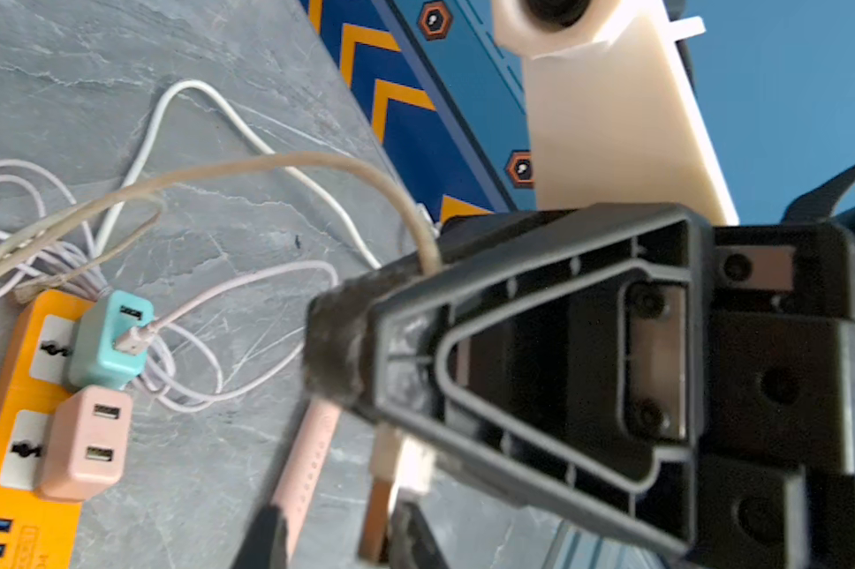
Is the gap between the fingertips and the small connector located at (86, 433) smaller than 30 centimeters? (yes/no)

Yes.

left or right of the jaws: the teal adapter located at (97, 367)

Left.

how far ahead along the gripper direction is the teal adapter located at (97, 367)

About 16.3 centimeters.

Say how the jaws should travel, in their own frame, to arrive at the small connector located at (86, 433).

Left 11.5 centimeters, down 12.3 centimeters and forward 13.3 centimeters.

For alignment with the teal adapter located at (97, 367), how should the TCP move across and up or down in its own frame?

Left 11.9 centimeters and down 11.3 centimeters.

